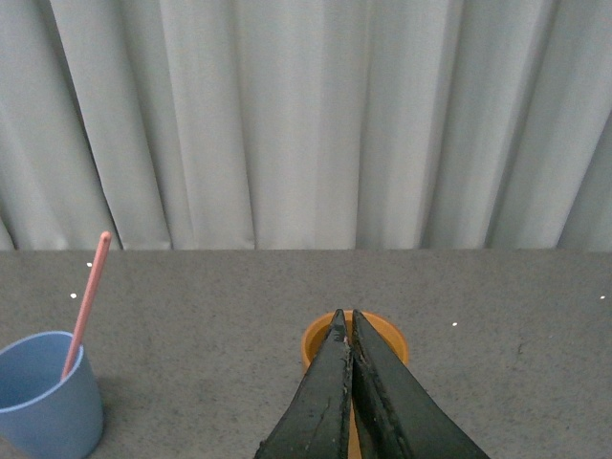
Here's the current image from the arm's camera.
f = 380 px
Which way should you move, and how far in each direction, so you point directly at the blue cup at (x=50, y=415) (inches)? 8.2 inches left / 7.9 inches down.
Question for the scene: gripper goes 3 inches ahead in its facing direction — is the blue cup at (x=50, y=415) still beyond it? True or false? True.
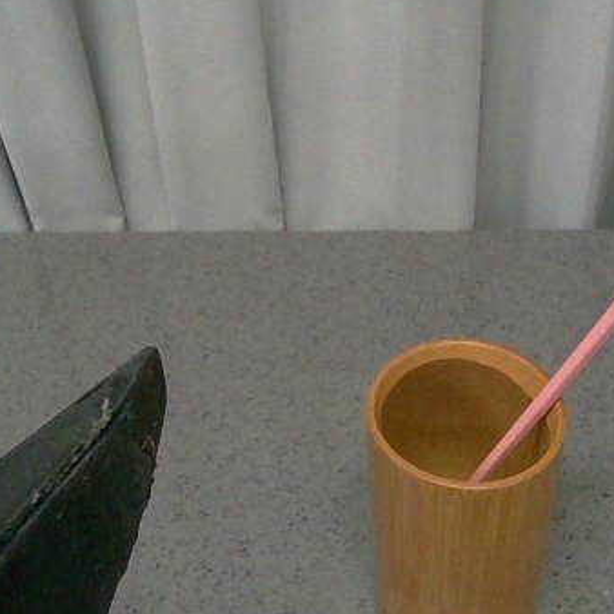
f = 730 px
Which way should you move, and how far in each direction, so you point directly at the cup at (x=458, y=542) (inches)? 0.8 inches right / 7.4 inches down.
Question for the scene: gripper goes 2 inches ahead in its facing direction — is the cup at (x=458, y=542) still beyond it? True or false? True.
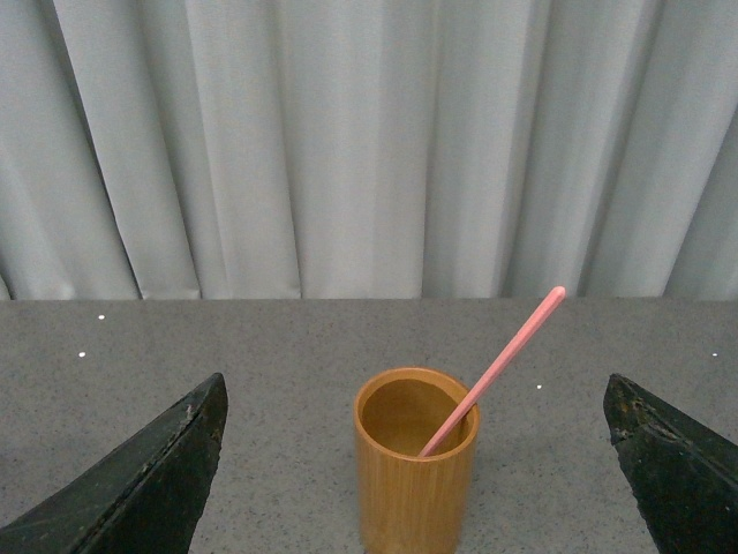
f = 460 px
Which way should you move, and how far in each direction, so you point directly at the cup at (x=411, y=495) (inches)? 0.7 inches right / 7.4 inches down.
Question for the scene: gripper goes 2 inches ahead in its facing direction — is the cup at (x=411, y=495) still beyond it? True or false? True.
